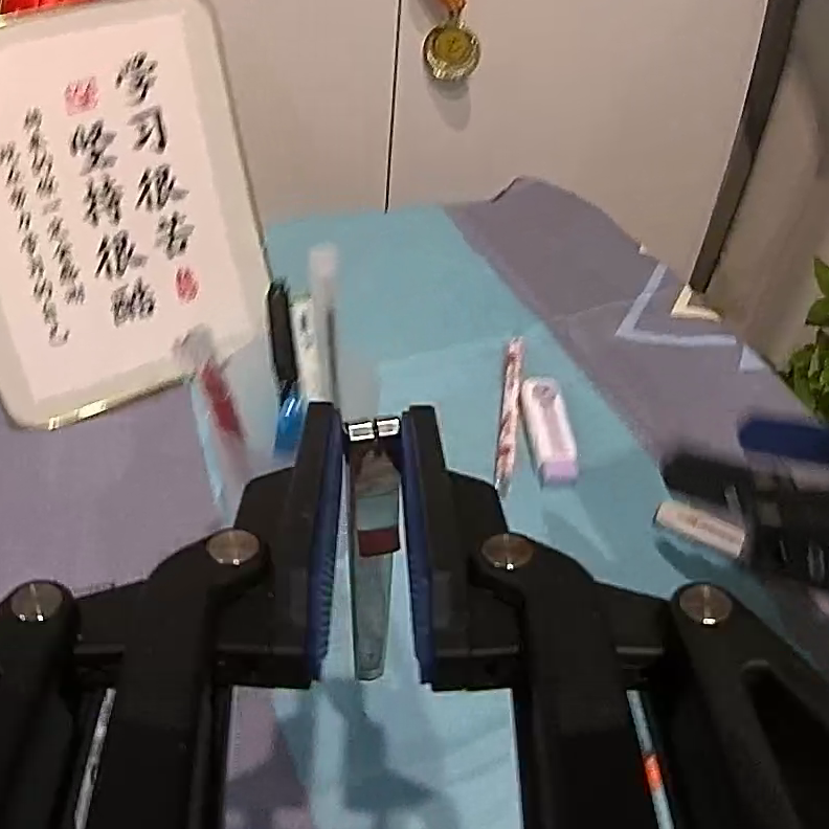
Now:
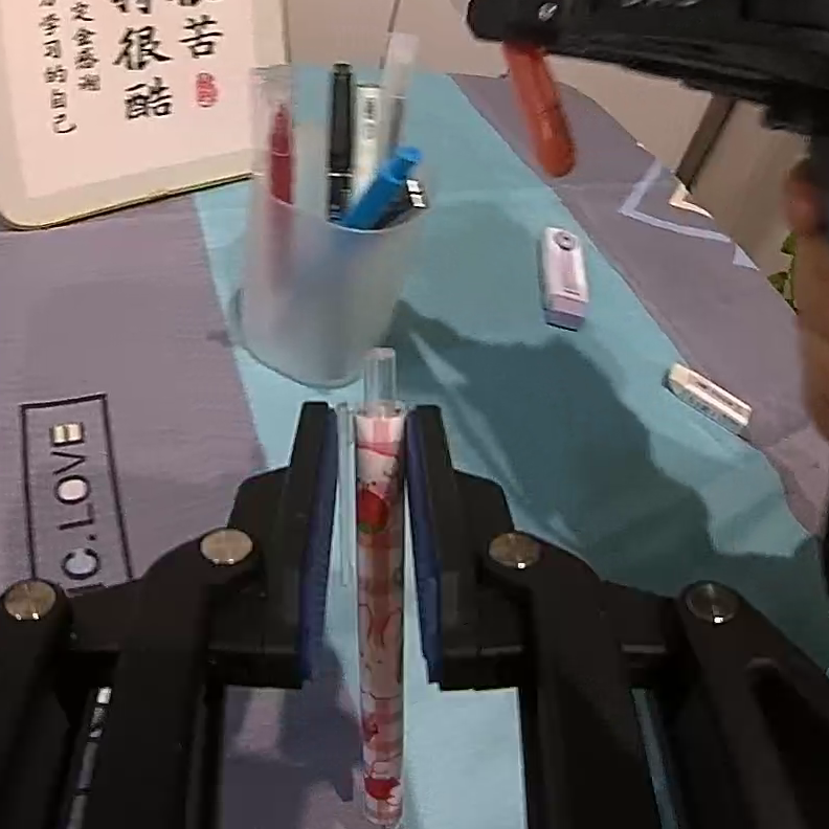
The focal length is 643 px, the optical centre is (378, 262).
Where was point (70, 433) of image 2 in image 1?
hidden
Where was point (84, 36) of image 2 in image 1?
[63, 251]
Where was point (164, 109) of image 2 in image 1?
[149, 308]
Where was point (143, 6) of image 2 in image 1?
[114, 214]
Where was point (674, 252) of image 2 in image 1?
[674, 370]
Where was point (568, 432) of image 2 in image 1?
hidden
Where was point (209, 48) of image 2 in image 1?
[184, 244]
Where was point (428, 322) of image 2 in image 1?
hidden
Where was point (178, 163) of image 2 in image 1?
[169, 356]
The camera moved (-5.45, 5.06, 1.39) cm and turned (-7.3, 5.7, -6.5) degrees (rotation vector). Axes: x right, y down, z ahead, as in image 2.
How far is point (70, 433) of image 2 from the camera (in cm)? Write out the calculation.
Same point in image 1: hidden, so can't triangulate
Depth ≈ 23.7 cm
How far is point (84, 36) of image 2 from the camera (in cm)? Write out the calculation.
Same point in image 1: (63, 251)
Lens distortion: too large to triangulate
Depth ≈ 30.4 cm
